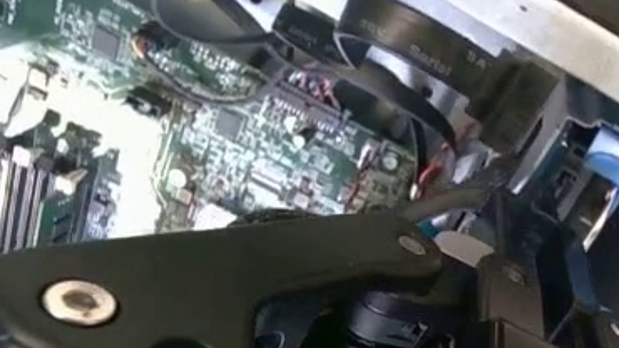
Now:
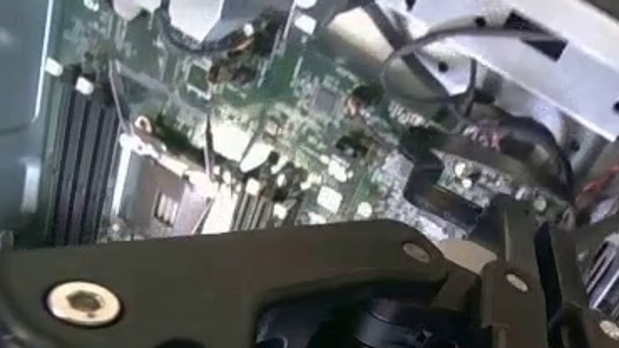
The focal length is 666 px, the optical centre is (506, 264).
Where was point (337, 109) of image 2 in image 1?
[122, 53]
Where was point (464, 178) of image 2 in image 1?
[296, 134]
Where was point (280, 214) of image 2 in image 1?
[65, 189]
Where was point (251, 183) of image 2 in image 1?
[19, 151]
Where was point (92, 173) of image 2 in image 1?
out of view
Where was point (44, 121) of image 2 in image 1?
out of view
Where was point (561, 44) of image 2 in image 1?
out of view
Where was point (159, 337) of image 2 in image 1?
on the gripper
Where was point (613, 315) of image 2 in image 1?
hidden
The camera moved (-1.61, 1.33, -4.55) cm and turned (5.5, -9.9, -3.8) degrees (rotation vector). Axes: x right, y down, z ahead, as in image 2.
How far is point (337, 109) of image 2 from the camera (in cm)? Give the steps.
Match in image 1: (122, 53)
Lens distortion: small
Corrected for the turn = (122, 53) rotated by (-5.5, 9.9, 3.8) degrees = (281, 116)
Disparity in x = 281 - 337 = -56 px
Pixels from centre = 281 - 506 = -225 px
Depth = (focal length * move right - pixels from centre * move ahead) / disparity = (666 * (-1.61) - (-225) * (-4.55)) / (-56) = (-1072.26 - 1023.75) / (-56) = -2096.01 / (-56) = 37.4 cm
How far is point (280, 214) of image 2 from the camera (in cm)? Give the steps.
Match in image 1: (65, 189)
Lens distortion: too large to triangulate
Depth by eye ~ 37.8 cm
